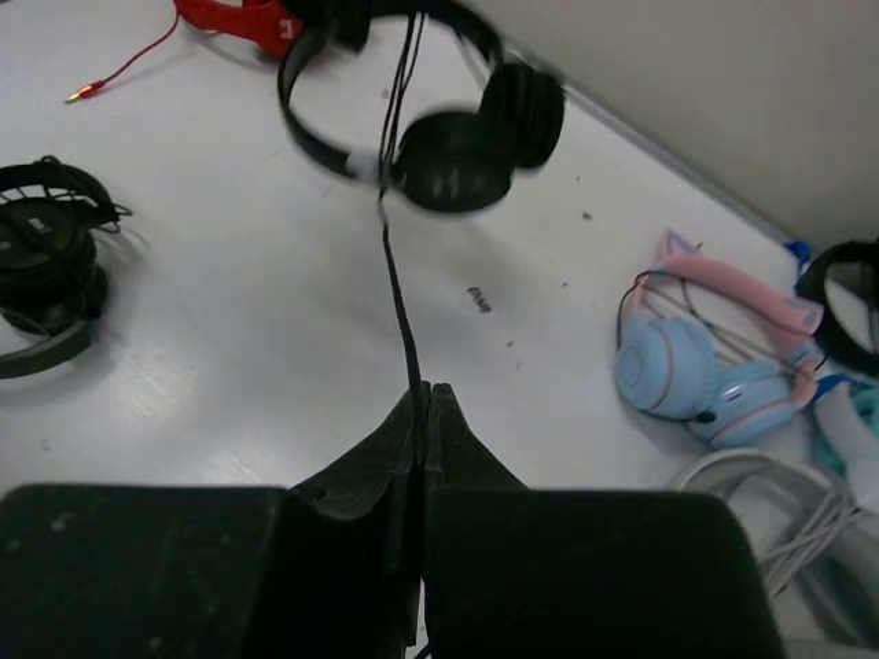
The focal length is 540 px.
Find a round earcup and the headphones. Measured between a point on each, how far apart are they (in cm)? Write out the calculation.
Round earcup: at (523, 96), depth ~ 31.6 cm
Headphones: at (673, 378), depth ~ 40.9 cm
Offset across the image ~ 21.6 cm
Depth offset = 40.9 - 31.6 = 9.3 cm
Straight-line distance = sqrt(offset across the image**2 + depth offset**2) = sqrt(21.6**2 + 9.3**2) = 23.5 cm
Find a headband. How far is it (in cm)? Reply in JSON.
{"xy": [355, 165], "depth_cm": 31.7}
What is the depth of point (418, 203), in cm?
33.2
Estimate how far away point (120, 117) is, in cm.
48.8
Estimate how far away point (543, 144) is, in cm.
32.9
